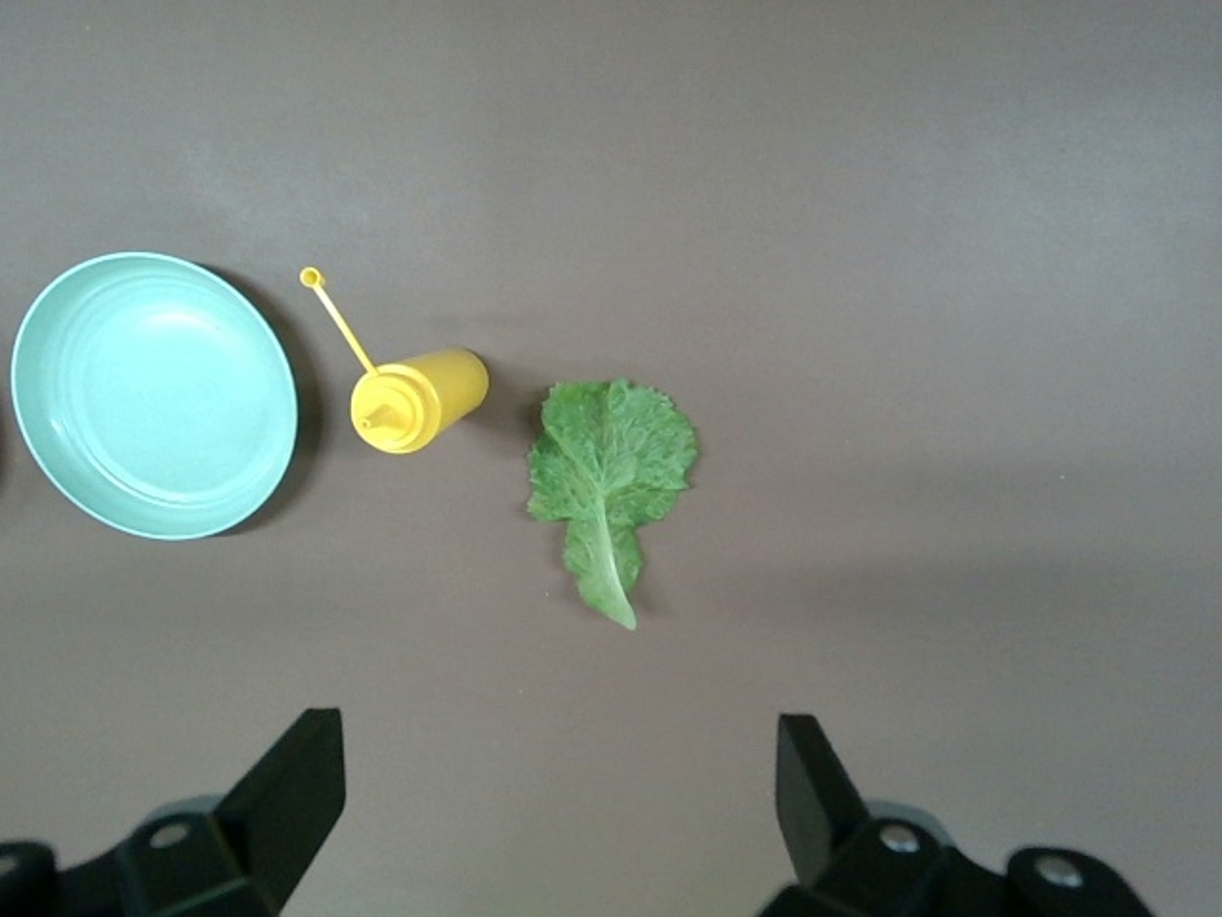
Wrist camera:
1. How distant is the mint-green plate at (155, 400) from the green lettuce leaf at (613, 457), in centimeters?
approximately 33.0 cm
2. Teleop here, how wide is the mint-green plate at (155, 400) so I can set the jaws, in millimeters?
approximately 198 mm
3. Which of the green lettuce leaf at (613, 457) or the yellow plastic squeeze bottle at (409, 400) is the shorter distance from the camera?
the yellow plastic squeeze bottle
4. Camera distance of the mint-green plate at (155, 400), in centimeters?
approximately 52.4 cm
